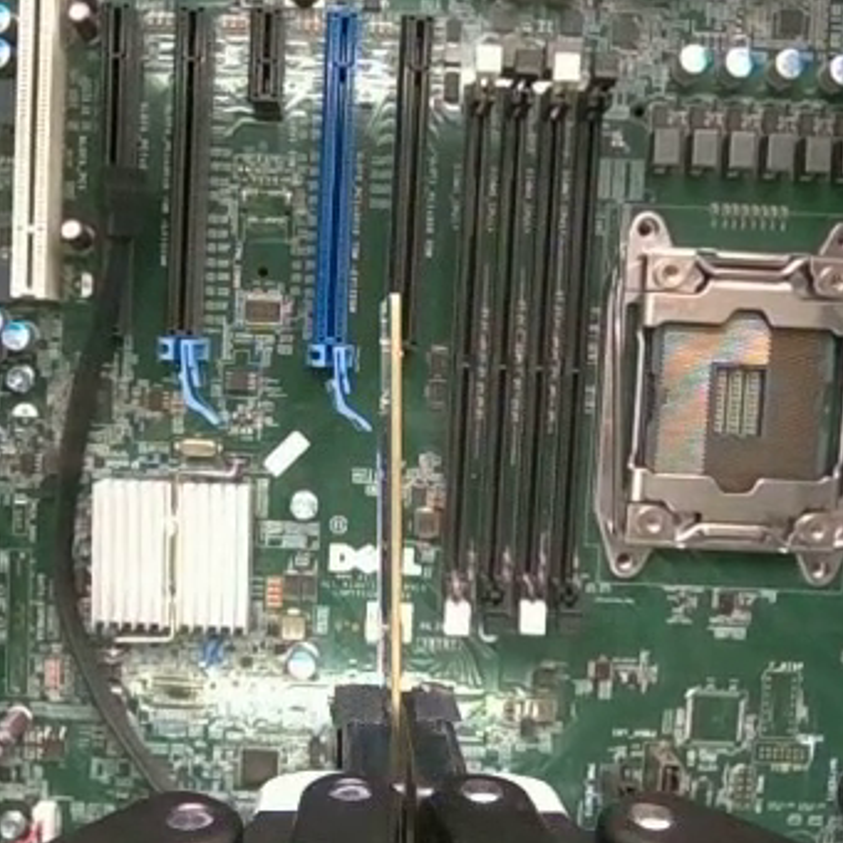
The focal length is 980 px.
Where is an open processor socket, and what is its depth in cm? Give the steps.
Position in the image: (737, 402)
Endpoints: (731, 549), (746, 255)
Size in pixels = √((746 - 731)² + (549 - 255)²) = 294 px
Actual size ≈ 8.3 cm
Depth = focal length × actual size / size in pixels = 980 × 8.3 / 294 = 27.7 cm
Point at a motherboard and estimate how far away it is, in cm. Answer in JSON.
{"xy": [742, 737], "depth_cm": 28.5}
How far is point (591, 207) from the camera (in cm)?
27.2
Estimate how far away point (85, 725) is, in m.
0.287
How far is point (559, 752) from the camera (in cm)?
28.6
